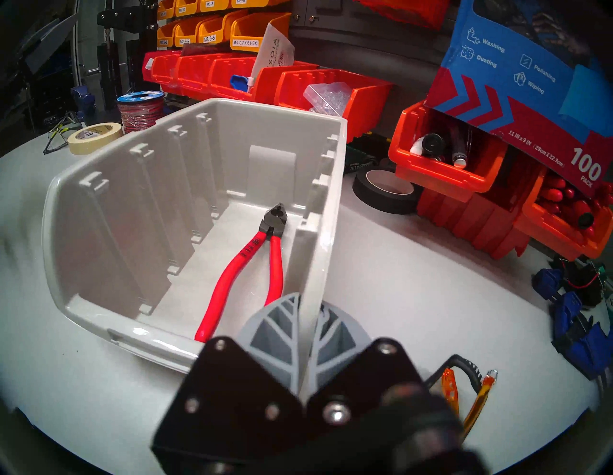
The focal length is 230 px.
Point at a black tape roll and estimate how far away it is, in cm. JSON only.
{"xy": [377, 187], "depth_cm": 35.3}
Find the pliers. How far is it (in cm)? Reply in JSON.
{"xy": [273, 223], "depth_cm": 25.0}
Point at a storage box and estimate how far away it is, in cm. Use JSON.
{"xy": [145, 221], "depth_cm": 16.6}
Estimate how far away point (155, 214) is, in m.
0.174
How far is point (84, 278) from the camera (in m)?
0.120
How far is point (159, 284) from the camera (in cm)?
18.9
